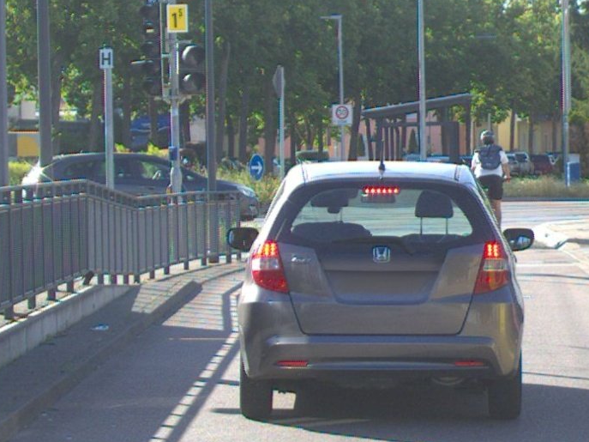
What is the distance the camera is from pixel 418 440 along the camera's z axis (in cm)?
1607

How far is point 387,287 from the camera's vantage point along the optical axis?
16.4 metres

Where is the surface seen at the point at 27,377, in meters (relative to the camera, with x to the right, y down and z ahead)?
(-1.70, 0.98, 18.72)

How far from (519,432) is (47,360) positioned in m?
4.76

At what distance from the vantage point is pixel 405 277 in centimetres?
1637

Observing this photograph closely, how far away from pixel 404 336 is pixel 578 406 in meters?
2.27

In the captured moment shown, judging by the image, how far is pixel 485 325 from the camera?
1633cm

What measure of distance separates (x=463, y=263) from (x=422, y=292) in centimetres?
28

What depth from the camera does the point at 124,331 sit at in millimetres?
23397

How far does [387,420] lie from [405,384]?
889 mm

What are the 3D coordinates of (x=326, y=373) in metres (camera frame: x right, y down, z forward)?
(0.18, 0.84, 16.27)

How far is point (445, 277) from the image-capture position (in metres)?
16.4

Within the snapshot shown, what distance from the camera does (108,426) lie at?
1671 centimetres

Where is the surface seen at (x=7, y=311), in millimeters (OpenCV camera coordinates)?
(-1932, 600, 19870)

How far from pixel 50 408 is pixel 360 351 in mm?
2013

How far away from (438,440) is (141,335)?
7.53m

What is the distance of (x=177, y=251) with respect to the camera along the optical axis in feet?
112

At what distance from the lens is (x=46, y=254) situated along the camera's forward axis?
22242 millimetres
